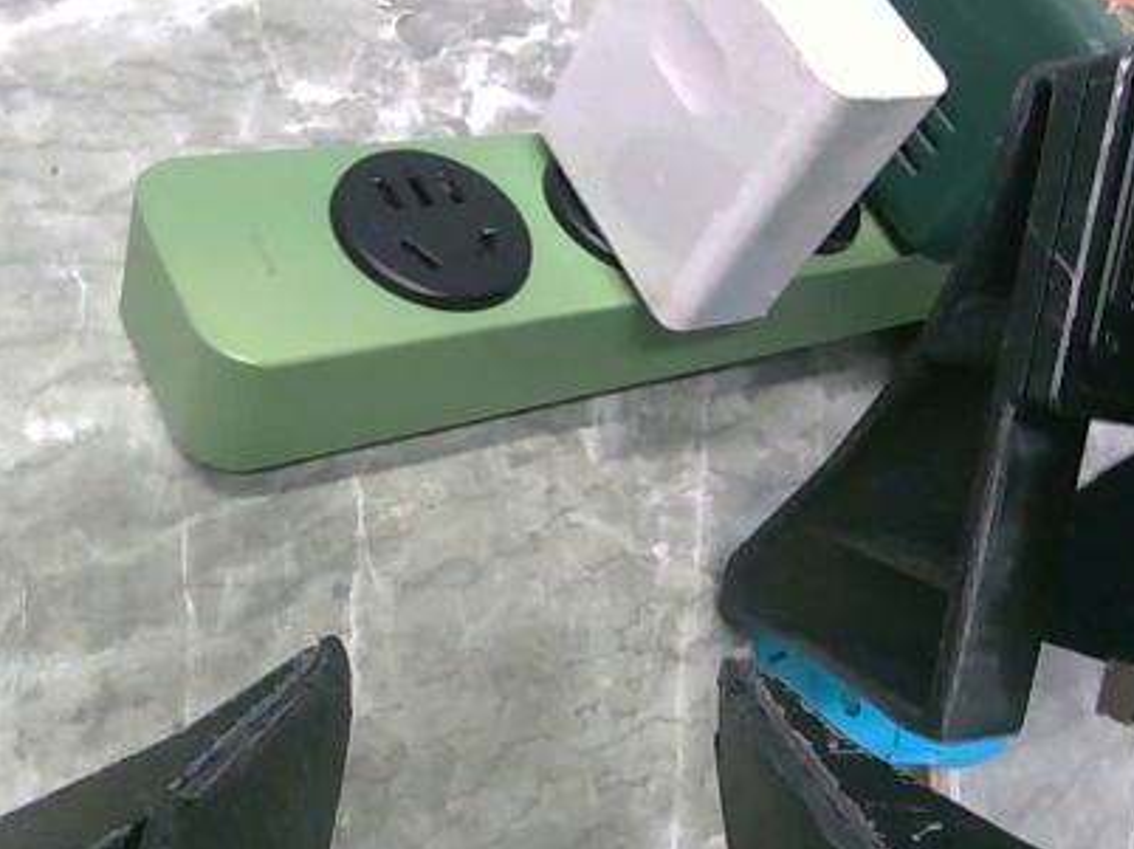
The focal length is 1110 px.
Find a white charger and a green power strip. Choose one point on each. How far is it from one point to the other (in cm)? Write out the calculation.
White charger: pixel (743, 86), depth ≈ 17.1 cm
Green power strip: pixel (280, 356), depth ≈ 17.1 cm
Offset in the image plane ≈ 8.3 cm
Depth offset = 17.1 - 17.1 = 0.0 cm
Straight-line distance = √(offset in the image plane² + depth offset²) = √(8.3² + 0.0²) = 8.3 cm
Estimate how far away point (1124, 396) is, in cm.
15.9
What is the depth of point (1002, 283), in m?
0.167
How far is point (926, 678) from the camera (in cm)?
18.1
